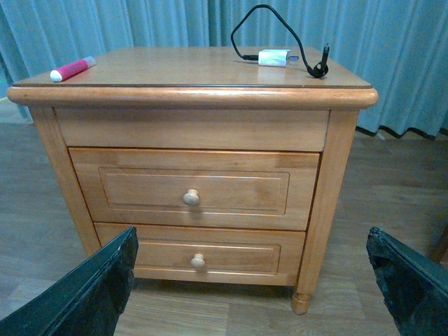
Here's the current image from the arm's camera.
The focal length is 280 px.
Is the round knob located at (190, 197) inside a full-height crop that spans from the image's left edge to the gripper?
Yes
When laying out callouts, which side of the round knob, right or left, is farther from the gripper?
Left
